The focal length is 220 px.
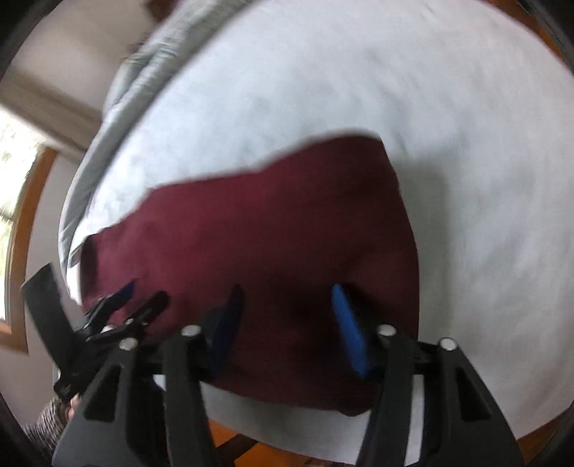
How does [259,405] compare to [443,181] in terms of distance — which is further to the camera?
[259,405]

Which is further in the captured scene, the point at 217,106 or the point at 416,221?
the point at 217,106

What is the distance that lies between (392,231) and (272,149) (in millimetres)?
157

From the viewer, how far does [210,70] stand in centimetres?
46.1

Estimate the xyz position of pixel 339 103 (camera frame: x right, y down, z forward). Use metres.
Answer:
(0.053, -0.137, 0.191)

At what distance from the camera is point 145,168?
400mm

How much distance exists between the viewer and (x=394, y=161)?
14.7cm

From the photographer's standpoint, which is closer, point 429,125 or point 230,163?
point 429,125

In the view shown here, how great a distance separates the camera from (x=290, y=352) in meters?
0.119

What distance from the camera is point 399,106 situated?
0.514 ft

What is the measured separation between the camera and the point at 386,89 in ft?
0.552

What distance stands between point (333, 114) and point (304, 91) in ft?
0.219

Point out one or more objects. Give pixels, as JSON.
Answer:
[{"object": "pants", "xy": [269, 234]}]

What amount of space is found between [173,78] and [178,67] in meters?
0.054

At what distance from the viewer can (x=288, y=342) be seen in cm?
12.1

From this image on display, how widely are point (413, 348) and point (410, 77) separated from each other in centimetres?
24.4

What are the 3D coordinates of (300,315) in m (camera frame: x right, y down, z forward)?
(0.007, 0.046, 0.124)

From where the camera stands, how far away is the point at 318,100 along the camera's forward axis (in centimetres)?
20.6
